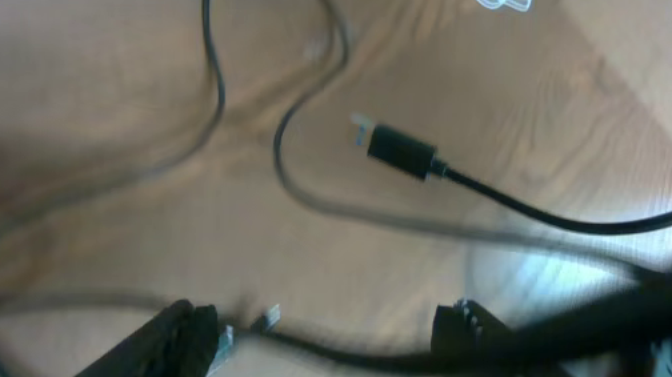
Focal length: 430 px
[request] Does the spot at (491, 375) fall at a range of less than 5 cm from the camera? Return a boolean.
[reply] False
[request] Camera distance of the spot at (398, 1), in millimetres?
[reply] 490 mm.
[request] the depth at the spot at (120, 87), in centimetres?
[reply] 28.7 cm.
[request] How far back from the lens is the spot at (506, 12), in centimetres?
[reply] 62.0 cm.
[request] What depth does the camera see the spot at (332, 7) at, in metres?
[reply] 0.429 m.
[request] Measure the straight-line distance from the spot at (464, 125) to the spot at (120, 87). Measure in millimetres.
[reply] 334 mm.
